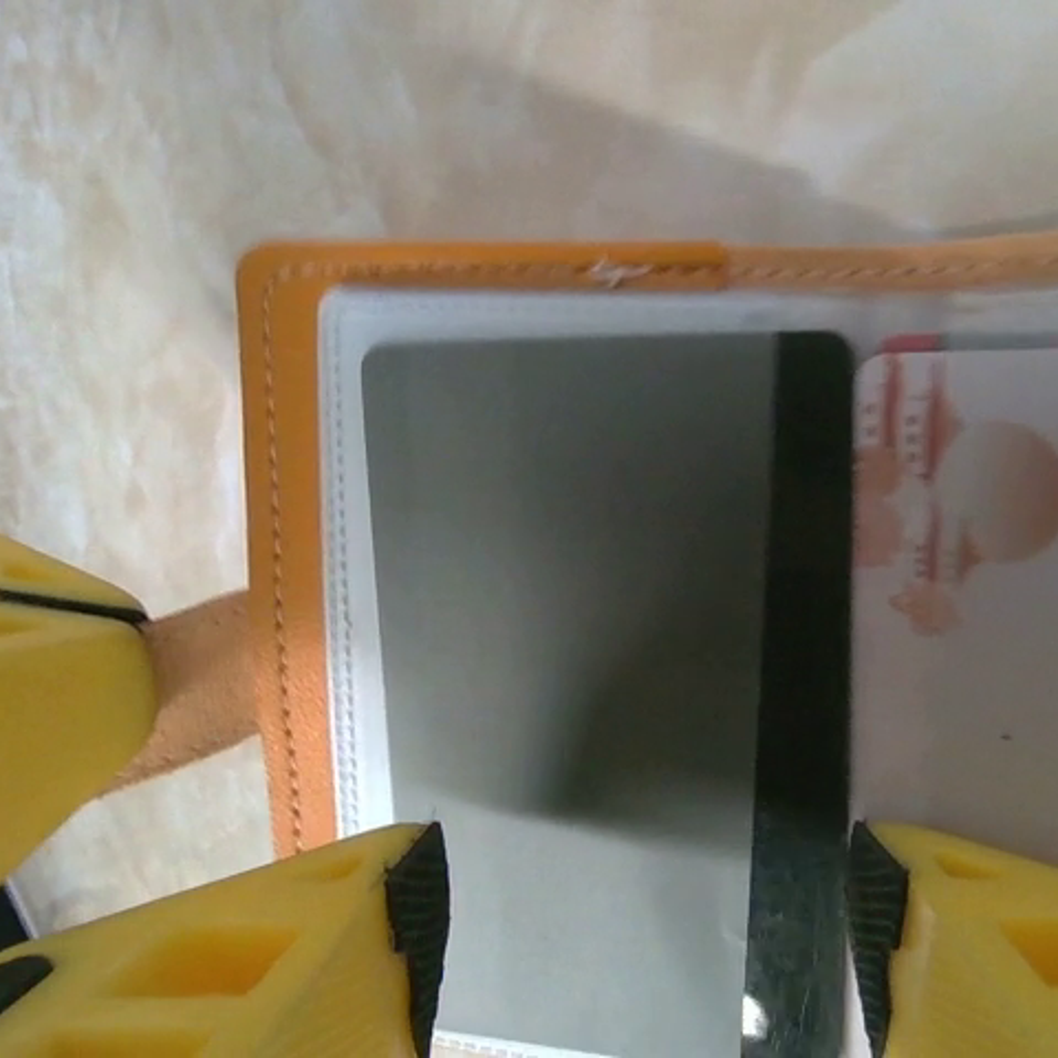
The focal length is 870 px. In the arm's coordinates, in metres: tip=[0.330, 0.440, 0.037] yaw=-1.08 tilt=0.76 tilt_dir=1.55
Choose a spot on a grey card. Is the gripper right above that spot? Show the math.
Grey card: at (578, 662)
Spot straight below the gripper: (678, 849)
Error right in the image ≈ -0.011 m
Error up in the image ≈ 0.020 m
Image right, in the arm's axes = (cos(yaw), sin(yaw)) = (cos(-1.08), sin(-1.08)) = (0.471, -0.882)
Image up, in the arm's axes = (-sin(yaw), cos(yaw)) = (0.882, 0.471)
Move = error right × image right + error up × image up = -0.011 × (0.471, -0.882) + 0.020 × (0.882, 0.471) = (0.012, 0.019) m
Target = tip + move = (0.330, 0.440) + (0.012, 0.019) = (0.342, 0.459) m
Length of the move = √(0.012² + 0.019²) = 0.022 m
Lined up (within 0.02 m)? 0.022 ≥ 0.02, so no
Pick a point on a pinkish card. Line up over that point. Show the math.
Pinkish card: at (1041, 618)
Spot straight below the gripper: (678, 849)
Error right in the image ≈ 0.035 m
Error up in the image ≈ 0.029 m
Image right, in the arm's axes = (cos(yaw), sin(yaw)) = (cos(-1.08), sin(-1.08)) = (0.471, -0.882)
Image up, in the arm's axes = (-sin(yaw), cos(yaw)) = (0.882, 0.471)
Move = error right × image right + error up × image up = 0.035 × (0.471, -0.882) + 0.029 × (0.882, 0.471) = (0.042, -0.017) m
Target = tip + move = (0.330, 0.440) + (0.042, -0.017) = (0.372, 0.423) m
Length of the move = √(0.042² + (-0.017)²) = 0.045 m
Lined up before the move (within 0.02 m)? 0.045 ≥ 0.02, so no
